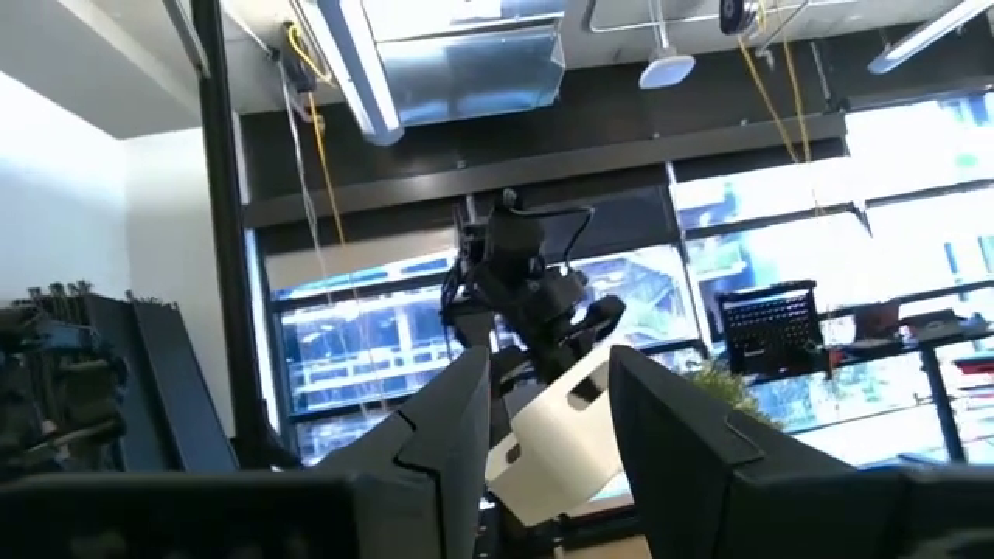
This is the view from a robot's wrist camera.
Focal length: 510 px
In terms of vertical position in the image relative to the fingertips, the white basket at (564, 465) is further down.
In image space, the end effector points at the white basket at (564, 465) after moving down.
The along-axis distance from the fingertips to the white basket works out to 228 mm.
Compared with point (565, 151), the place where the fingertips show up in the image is lower.
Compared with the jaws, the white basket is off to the right.
